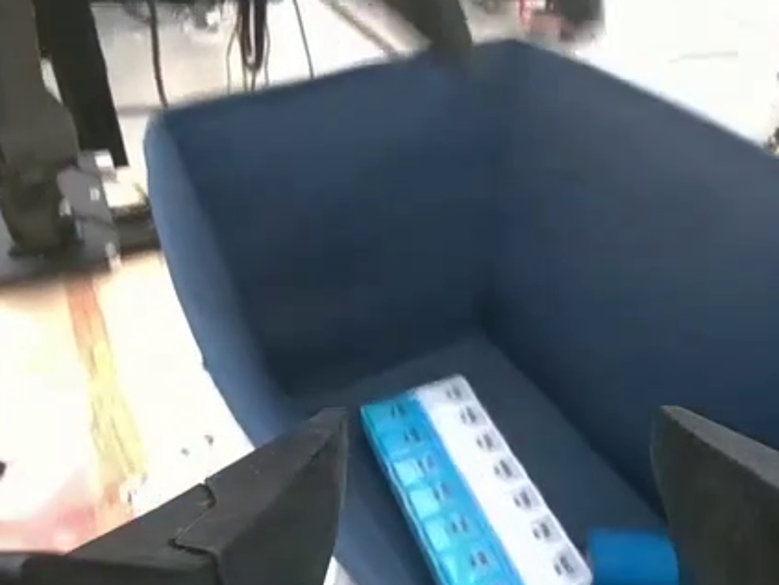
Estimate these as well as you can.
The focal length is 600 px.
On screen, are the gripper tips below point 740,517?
No.
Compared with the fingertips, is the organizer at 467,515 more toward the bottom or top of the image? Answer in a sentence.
The organizer at 467,515 is closer to the bottom edge than the fingertips.
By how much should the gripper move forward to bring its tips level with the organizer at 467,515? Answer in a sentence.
The approach depth from the fingertips to the organizer at 467,515 is about 23.6 cm.
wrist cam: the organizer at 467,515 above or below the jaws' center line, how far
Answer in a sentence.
Relative to where the jaws point in the wrist view, the organizer at 467,515 is 20.2 cm down.
